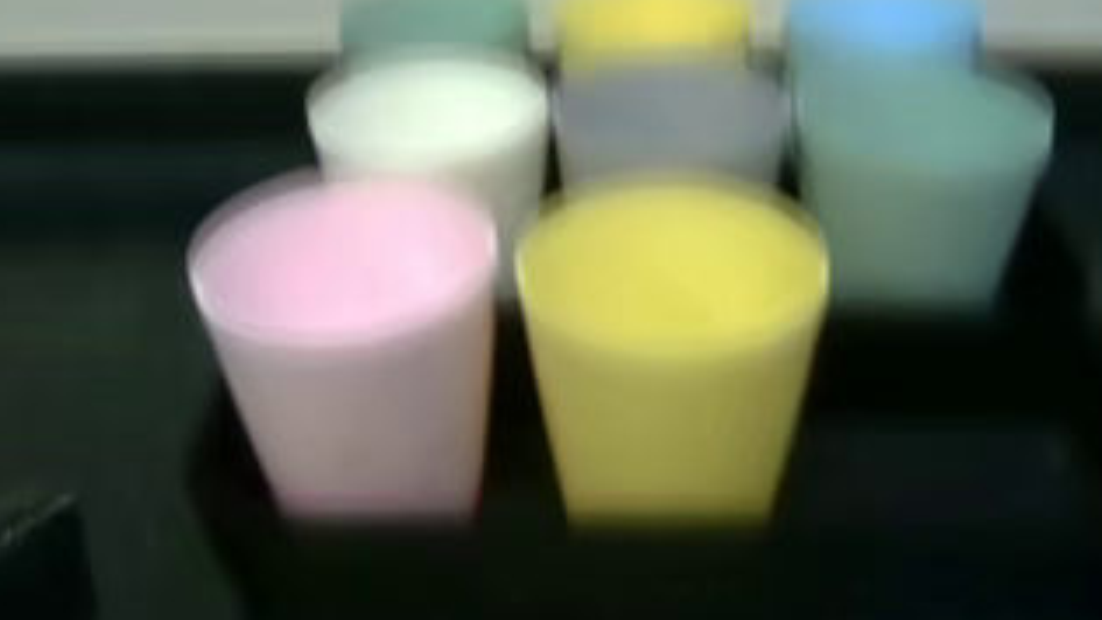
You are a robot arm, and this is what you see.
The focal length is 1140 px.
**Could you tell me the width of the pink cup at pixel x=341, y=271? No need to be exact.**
7 centimetres

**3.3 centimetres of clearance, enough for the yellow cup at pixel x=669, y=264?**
no

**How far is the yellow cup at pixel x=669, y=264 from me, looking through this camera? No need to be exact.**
30 centimetres

